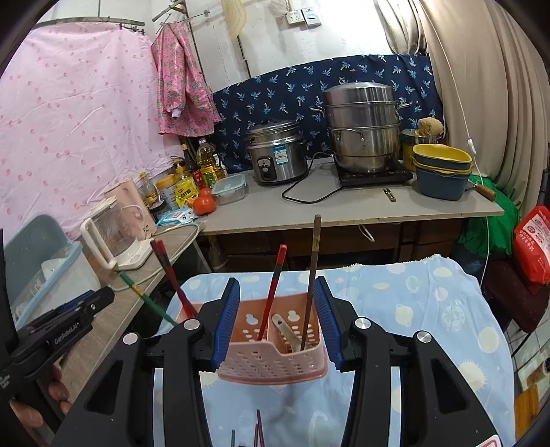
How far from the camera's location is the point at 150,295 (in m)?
0.594

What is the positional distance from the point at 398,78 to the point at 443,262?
879 millimetres

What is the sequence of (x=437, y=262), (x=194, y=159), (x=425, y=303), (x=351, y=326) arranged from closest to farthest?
(x=351, y=326), (x=425, y=303), (x=437, y=262), (x=194, y=159)

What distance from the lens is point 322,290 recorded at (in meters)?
0.106

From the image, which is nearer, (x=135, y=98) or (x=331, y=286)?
(x=331, y=286)

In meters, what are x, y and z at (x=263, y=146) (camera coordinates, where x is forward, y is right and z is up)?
(0.812, -0.054, 0.341)

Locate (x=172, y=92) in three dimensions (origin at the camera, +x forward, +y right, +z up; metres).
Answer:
(0.779, -0.507, 0.673)

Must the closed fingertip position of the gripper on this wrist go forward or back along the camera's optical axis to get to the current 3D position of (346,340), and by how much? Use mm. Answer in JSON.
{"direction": "back", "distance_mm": 60}

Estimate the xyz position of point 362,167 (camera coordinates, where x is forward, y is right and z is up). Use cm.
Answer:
(69.1, 30.6, 22.5)

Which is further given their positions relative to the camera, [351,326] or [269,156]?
[269,156]

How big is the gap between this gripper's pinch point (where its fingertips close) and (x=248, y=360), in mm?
163

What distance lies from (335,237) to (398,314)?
0.410 metres

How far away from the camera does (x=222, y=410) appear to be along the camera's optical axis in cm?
24.3

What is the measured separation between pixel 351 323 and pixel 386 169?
75.8 centimetres

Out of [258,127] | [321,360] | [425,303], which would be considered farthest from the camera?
[258,127]

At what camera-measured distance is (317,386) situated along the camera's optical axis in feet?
0.837

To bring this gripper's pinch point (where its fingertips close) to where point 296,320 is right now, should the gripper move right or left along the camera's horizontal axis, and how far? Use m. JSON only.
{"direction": "right", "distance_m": 0.026}

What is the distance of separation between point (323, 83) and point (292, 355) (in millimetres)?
1068

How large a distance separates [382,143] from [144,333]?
3.483 feet

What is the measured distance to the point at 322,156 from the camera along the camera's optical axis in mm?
1108

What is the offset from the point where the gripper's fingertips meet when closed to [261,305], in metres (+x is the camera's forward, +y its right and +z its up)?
(0.133, -0.021, -0.058)

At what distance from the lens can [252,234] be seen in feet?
2.702

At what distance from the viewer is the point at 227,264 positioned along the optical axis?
944 mm

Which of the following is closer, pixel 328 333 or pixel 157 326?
pixel 328 333

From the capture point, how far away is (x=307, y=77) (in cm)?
82.6

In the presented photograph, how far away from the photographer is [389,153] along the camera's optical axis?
0.646 metres

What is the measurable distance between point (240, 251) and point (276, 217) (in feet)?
0.971
